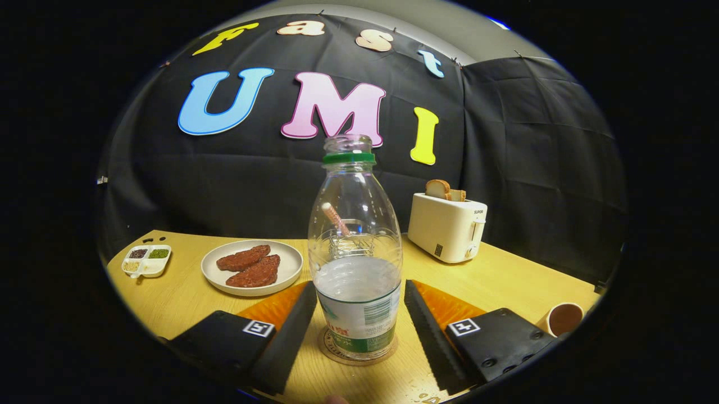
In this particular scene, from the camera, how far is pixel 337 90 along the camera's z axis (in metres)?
0.49

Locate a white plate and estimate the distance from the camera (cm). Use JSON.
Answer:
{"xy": [224, 280], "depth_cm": 21.3}

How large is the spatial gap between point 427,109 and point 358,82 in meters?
0.36

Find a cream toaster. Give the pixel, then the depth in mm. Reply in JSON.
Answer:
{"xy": [447, 226], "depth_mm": 385}

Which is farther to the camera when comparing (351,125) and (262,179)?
(351,125)

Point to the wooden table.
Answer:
(180, 297)

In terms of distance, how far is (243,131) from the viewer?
1.279ft

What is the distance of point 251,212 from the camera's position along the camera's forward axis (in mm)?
452

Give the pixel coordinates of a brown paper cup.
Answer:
(563, 318)

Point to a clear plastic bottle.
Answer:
[356, 264]

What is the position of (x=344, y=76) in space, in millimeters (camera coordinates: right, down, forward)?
(-74, -548, 488)

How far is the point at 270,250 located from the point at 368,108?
59.4 centimetres

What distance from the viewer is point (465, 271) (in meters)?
0.35

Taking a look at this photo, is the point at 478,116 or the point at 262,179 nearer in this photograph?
the point at 262,179

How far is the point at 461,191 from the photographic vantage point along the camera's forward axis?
43.7 centimetres

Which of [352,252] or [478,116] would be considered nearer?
[352,252]

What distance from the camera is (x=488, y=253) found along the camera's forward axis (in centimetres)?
46.0

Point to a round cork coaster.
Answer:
(333, 351)

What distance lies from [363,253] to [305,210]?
459 millimetres

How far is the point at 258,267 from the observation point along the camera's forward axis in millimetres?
270

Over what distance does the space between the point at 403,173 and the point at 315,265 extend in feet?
2.06

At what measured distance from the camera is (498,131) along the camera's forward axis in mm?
726

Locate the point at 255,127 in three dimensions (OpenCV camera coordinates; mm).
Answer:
(-312, -268, 404)
